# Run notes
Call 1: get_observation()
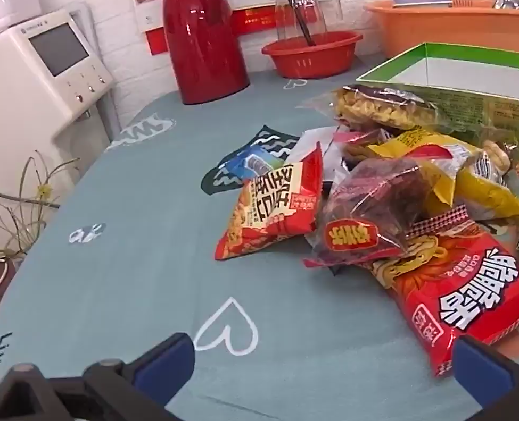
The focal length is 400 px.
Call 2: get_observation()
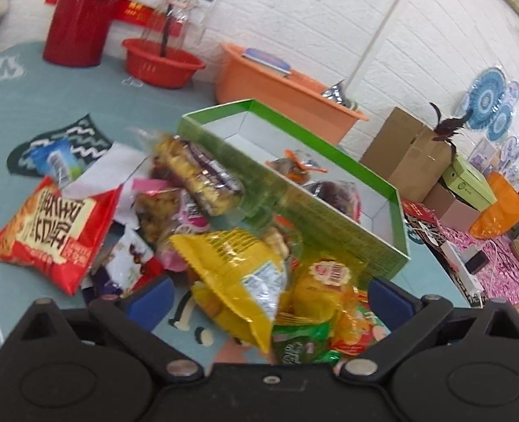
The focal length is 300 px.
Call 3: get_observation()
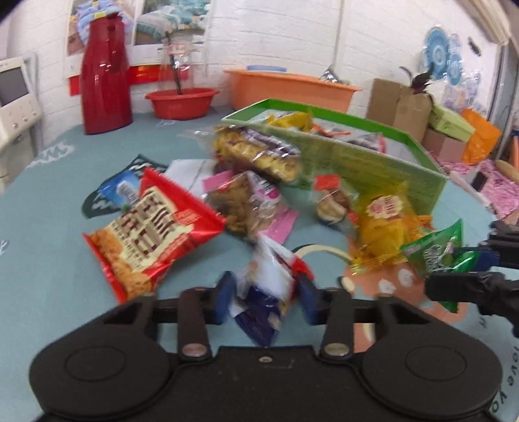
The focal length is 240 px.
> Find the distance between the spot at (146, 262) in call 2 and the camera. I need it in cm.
Its depth is about 18.9 centimeters.
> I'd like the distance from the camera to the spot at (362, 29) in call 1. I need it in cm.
I'd say 74.3 centimeters.
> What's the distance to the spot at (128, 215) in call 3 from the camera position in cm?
That's 14.7 centimeters.
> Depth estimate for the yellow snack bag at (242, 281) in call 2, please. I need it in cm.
The camera is 18.4 centimeters from the yellow snack bag at (242, 281) in call 2.
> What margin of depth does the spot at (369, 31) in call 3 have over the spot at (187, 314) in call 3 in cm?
I'd say 54.9 centimeters.
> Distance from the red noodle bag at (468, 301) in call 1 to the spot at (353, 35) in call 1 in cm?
Around 63.5 centimeters, point to point.
